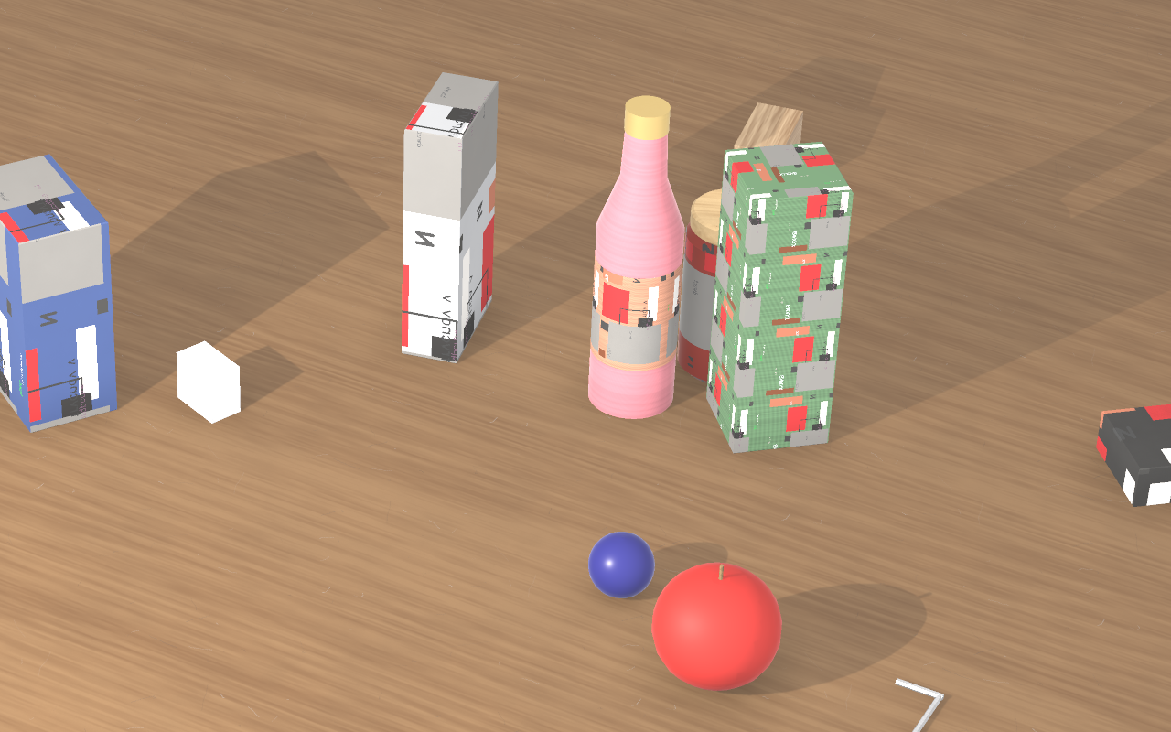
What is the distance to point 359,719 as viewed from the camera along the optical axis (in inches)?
76.98

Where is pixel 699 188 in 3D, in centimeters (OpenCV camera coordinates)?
(8.9, -13.9, 250.4)

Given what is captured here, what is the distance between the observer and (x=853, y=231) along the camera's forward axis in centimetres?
246.0

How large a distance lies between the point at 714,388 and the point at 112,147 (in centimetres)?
57.2

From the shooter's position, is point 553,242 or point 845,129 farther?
point 845,129

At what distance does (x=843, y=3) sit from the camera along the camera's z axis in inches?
109.32

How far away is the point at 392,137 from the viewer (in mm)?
2549

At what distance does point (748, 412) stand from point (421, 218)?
0.264 metres

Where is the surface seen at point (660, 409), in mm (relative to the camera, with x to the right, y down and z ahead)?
(52, 30, 2241)

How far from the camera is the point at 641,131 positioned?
2.127 meters

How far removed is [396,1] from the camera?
2745mm

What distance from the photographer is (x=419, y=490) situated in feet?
7.069

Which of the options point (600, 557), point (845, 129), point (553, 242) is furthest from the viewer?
point (845, 129)

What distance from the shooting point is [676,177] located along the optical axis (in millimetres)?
2517

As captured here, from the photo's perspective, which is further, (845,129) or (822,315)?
(845,129)

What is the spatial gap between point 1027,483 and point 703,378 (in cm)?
24.2

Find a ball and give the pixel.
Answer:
(621, 565)

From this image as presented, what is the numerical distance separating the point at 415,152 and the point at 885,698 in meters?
0.507
